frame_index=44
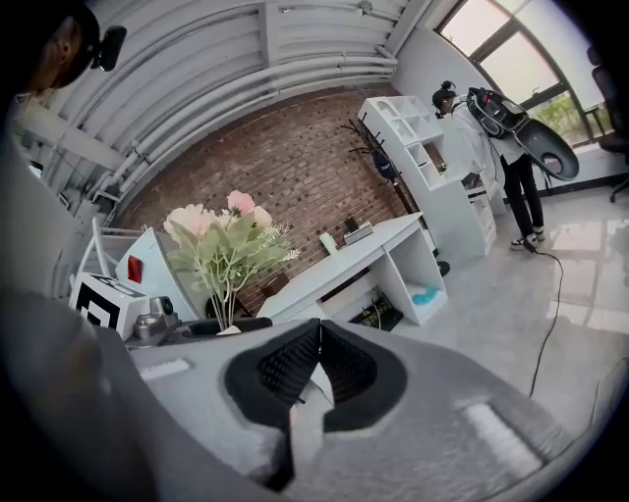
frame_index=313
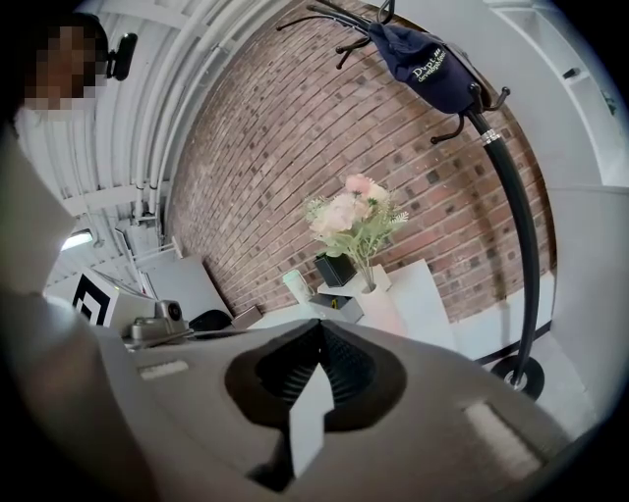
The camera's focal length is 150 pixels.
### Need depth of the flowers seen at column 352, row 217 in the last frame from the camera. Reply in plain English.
Estimated at 0.22 m.

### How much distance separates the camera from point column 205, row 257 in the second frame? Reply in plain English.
Estimated at 1.28 m.

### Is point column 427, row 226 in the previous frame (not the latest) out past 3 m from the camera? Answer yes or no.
no

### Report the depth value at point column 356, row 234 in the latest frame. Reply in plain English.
I'd say 0.23 m.

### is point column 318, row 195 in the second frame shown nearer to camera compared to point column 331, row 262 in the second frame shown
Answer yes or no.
no

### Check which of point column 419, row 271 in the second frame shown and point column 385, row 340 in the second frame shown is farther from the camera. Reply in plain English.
It would be point column 419, row 271 in the second frame shown.

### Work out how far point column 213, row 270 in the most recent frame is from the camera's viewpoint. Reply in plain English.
1.26 m from the camera.

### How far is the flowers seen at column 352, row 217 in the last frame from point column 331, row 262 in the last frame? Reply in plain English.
Best guess: 0.28 m.

